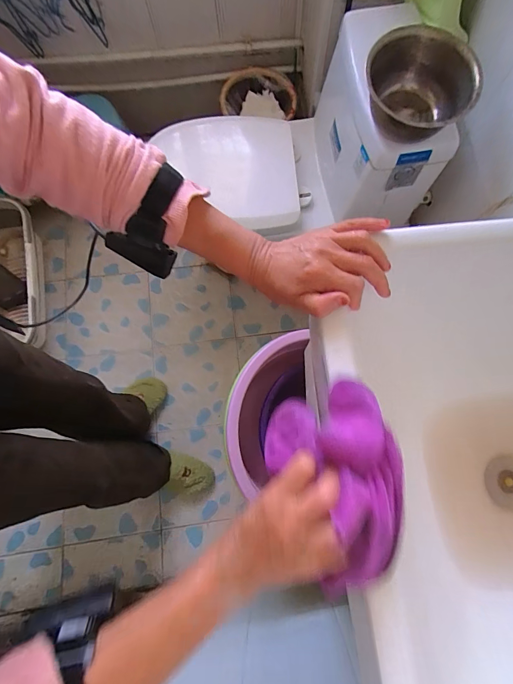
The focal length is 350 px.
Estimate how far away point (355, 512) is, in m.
0.273
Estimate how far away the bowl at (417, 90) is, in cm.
64.7
